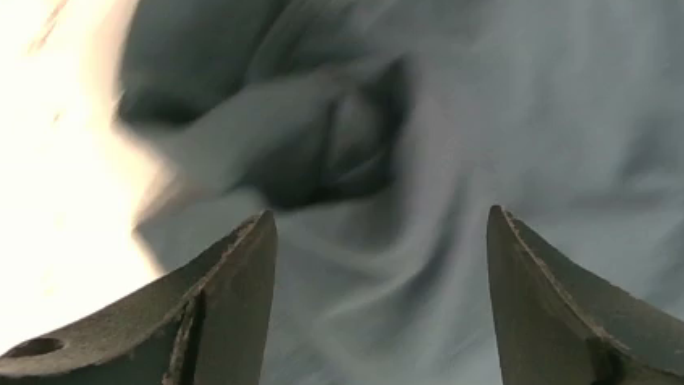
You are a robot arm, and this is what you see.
Are the gripper and the cloth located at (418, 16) aligned to within 0.8 inches?
Nope
In this picture, how far from the camera is the cloth (inches)? Round it. Answer in a sentence.
The photo places the cloth at a depth of 10 inches.
